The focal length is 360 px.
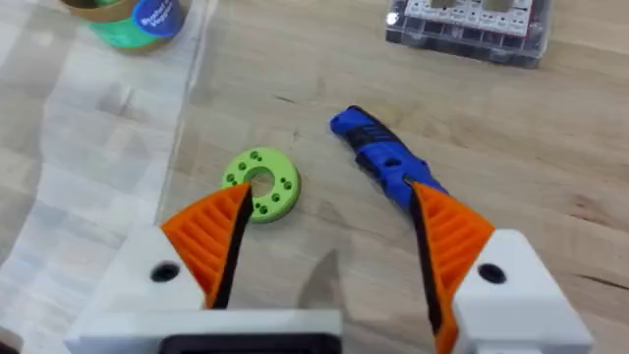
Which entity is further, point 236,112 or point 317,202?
point 236,112

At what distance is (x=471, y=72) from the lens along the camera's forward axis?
308mm

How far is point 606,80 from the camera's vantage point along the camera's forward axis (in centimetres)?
29.2

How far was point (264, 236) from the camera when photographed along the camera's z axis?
29.5cm

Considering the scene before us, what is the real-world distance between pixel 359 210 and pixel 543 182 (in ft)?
0.473

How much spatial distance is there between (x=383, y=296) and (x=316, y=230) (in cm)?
7.2

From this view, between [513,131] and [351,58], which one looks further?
[351,58]

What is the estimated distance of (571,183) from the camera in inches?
10.85

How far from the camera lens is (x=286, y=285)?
28.3cm

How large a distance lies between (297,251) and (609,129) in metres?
0.265

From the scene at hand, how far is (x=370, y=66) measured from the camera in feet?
1.057

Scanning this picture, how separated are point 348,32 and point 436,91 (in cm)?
9.9

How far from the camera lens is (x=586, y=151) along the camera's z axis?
0.918 feet

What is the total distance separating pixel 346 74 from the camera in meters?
0.323

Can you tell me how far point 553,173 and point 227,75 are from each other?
290 millimetres

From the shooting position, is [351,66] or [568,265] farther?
[351,66]

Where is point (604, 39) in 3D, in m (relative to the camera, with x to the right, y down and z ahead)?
(0.239, -0.111, 0.300)

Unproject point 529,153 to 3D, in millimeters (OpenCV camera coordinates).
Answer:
(167, -14, 285)

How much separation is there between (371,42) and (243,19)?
129mm

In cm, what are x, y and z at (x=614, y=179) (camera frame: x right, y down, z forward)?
(22.5, 0.6, 27.2)

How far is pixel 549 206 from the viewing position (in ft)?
0.897
